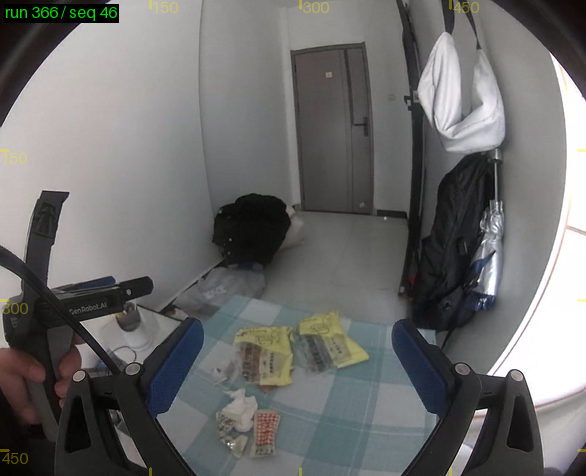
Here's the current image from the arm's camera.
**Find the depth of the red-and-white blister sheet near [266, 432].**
22.7 centimetres.

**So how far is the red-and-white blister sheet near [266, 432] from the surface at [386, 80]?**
267.7 centimetres.

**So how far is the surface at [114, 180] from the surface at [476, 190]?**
121.2 centimetres.

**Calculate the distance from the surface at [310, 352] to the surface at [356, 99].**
245.3 centimetres.

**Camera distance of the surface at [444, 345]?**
58.2 centimetres.

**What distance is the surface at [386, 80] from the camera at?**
167.7 centimetres.

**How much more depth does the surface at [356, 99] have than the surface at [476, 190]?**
156.7 centimetres.

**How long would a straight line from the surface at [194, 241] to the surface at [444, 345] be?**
130.3 centimetres.

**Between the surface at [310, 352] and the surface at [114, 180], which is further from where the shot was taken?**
The surface at [114, 180].

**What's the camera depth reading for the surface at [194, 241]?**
121.5 centimetres.

